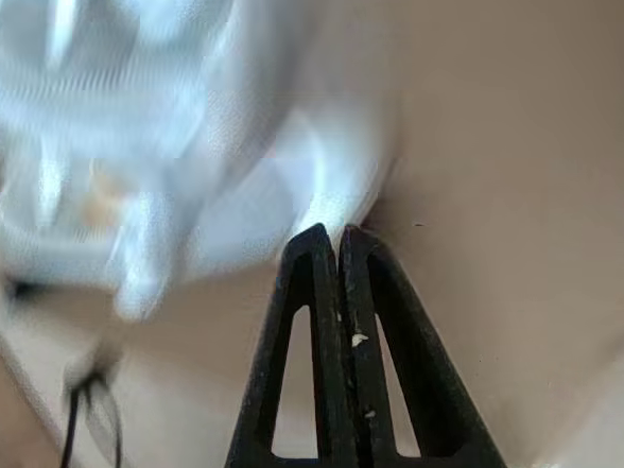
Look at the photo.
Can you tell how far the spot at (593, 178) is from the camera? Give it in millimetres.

I'd say 218 millimetres.

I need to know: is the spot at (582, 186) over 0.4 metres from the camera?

No

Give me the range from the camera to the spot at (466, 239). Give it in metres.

The spot at (466, 239) sits about 0.263 metres away.

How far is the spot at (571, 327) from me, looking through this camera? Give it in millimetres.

The depth is 259 millimetres.

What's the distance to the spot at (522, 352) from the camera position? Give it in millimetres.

Approximately 282 millimetres.

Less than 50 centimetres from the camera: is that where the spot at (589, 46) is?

Yes

